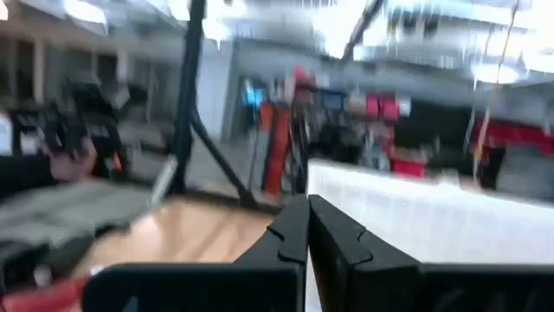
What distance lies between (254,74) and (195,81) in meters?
3.535

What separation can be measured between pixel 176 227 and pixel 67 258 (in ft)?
0.744

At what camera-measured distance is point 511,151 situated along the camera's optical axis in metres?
1.859

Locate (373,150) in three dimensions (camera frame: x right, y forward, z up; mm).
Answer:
(692, 2044, 53)

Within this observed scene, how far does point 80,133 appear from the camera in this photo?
655 mm

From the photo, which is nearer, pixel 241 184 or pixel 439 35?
pixel 241 184

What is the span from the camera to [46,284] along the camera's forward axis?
1.165 ft

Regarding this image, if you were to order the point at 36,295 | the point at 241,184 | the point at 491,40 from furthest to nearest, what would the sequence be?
the point at 491,40, the point at 241,184, the point at 36,295

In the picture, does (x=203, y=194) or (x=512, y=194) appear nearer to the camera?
(x=203, y=194)

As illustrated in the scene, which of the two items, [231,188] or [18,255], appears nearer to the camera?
[18,255]

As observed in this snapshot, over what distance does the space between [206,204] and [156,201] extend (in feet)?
0.423

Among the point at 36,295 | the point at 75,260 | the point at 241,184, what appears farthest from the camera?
the point at 241,184

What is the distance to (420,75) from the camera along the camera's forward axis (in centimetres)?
356.1

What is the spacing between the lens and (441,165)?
7.705 feet

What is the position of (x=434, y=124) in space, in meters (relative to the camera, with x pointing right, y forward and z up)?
(1.912, 3.412, 0.407)

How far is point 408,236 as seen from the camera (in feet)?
1.277

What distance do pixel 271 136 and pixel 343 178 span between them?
6.884 feet

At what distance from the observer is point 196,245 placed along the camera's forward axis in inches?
21.17

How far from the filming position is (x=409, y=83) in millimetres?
3608

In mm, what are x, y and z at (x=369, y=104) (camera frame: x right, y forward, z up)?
(660, 2041, 387)

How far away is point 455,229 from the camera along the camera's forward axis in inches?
14.86

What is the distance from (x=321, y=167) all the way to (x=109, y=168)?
65.3 cm

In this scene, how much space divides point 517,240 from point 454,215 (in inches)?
3.35
